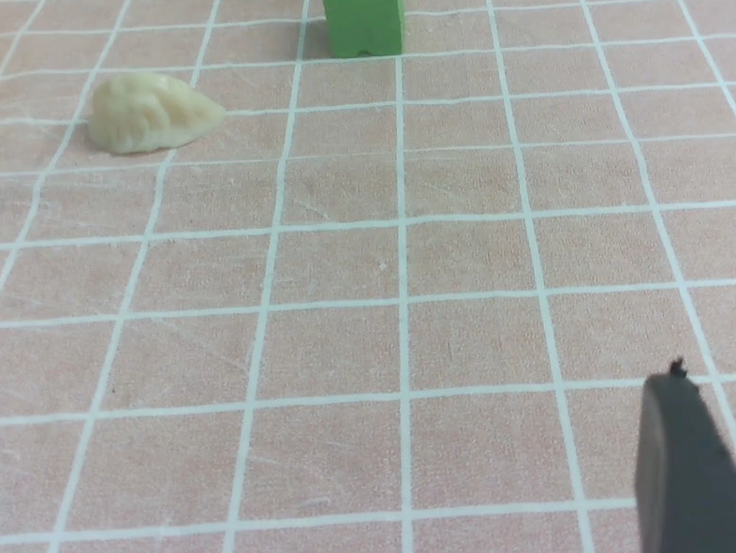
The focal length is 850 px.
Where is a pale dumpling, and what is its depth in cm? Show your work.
Position in the image: (151, 113)
Opposite edges: (86, 118), (217, 103)
Size in the image = √((217 − 86)² + (118 − 103)²) = 132 px
Physical size ≈ 5.5 cm
Distance = focal length × physical size / size in the image = 850 × 5.5 / 132 = 35.4 cm
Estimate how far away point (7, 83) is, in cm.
40.8
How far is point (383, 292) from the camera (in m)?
0.300
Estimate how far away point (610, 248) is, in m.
0.311
